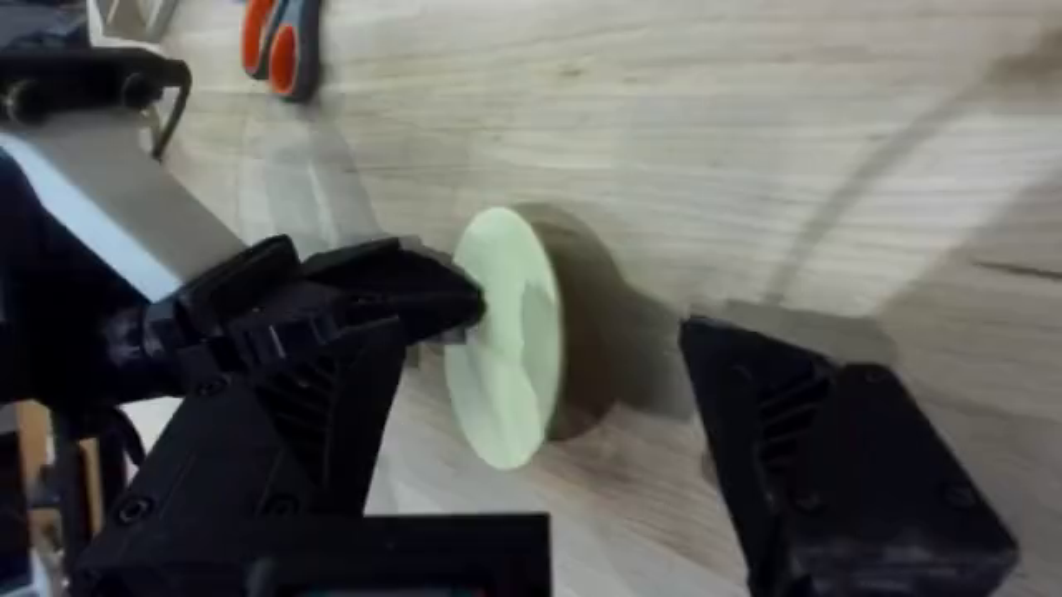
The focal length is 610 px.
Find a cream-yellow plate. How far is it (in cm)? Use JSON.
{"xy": [506, 365], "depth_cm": 27.2}
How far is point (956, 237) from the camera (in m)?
0.177
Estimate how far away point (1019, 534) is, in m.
0.176
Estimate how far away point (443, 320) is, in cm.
27.6
